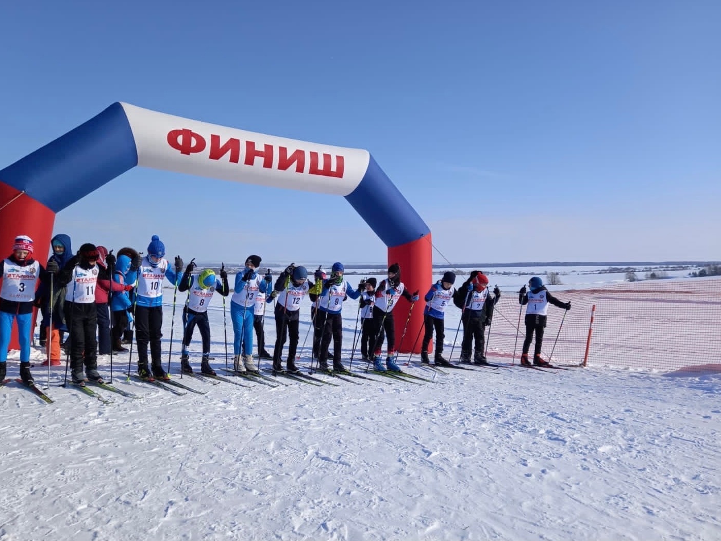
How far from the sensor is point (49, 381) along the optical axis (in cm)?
585

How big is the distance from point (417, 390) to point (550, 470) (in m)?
2.79

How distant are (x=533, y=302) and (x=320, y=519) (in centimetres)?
718

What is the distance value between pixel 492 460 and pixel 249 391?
3185mm

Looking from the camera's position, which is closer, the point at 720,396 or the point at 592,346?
the point at 720,396

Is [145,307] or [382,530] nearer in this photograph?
[382,530]

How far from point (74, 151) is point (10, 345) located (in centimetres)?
305

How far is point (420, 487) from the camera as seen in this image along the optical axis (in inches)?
127

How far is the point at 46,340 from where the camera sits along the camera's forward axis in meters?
6.74

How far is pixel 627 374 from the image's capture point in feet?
26.5

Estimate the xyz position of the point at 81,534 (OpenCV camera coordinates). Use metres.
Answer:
(-1.48, 1.40, 2.57)

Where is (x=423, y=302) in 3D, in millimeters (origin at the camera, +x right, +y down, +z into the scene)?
(1269, 656, 9687)

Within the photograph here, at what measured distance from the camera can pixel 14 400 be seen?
4914 millimetres

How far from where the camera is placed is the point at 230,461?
3.58 meters

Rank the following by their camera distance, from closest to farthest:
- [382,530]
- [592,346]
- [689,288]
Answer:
[382,530]
[592,346]
[689,288]

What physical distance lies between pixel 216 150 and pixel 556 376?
6811 millimetres

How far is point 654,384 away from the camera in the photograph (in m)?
7.08

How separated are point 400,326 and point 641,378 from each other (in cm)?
428

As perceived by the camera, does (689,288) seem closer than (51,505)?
No

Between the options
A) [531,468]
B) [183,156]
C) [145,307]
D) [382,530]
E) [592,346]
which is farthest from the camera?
[592,346]

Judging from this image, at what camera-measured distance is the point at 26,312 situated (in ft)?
18.2

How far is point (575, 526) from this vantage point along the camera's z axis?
2773 millimetres

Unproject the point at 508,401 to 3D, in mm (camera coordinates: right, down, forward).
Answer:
(1764, 1561, 5719)
